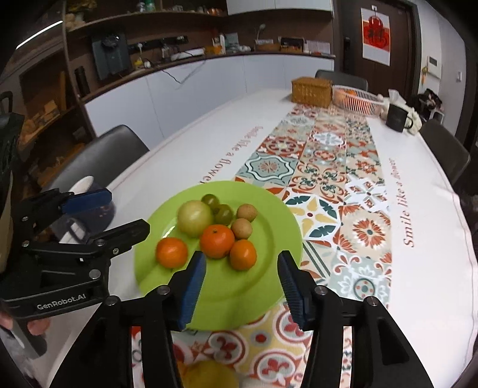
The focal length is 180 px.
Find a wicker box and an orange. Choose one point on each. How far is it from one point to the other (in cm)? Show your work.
Wicker box: at (309, 90), depth ≈ 58.3 cm
Orange: at (216, 241), depth ≈ 20.1 cm
Gap across the image ≈ 56.9 cm
Depth gap = 58.3 - 20.1 = 38.2 cm
Distance = sqrt(gap across the image^2 + depth gap^2) = sqrt(56.9^2 + 38.2^2) = 68.5 cm
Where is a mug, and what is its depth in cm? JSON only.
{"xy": [97, 220], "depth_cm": 25.1}
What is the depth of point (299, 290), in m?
0.08
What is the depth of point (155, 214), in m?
0.26
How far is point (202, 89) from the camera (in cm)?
114.1
